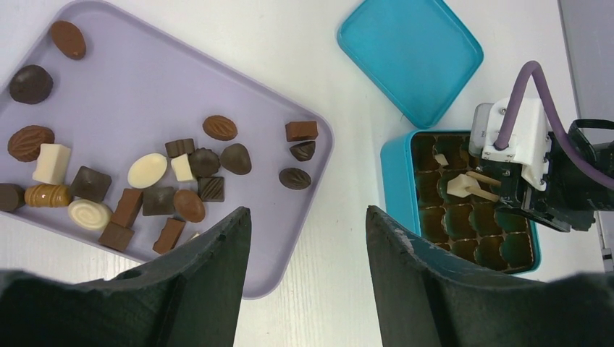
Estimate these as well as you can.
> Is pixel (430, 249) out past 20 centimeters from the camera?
no
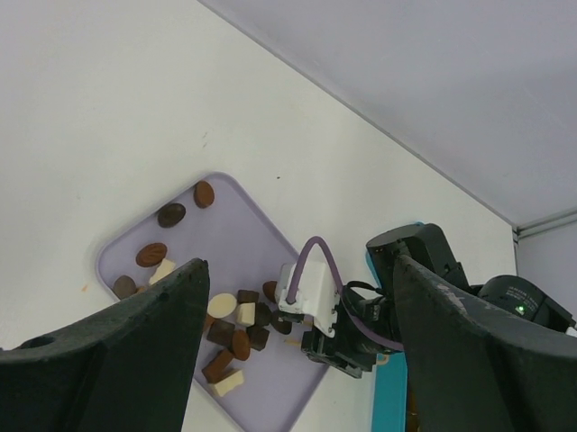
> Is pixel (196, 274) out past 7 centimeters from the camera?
yes
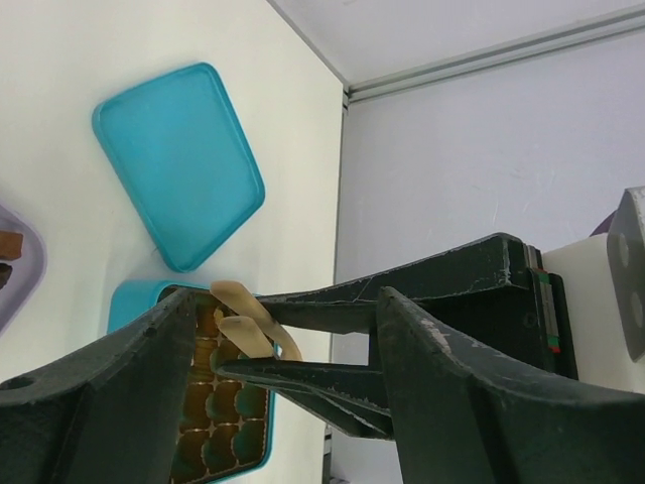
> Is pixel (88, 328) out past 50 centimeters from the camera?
no
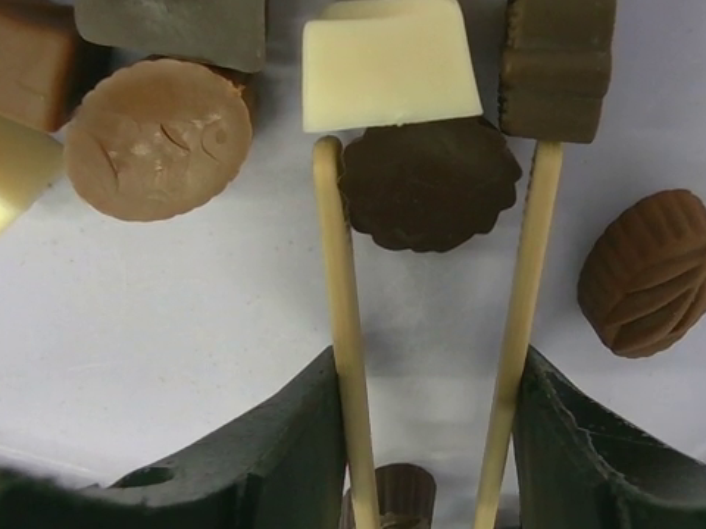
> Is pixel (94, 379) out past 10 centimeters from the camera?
yes
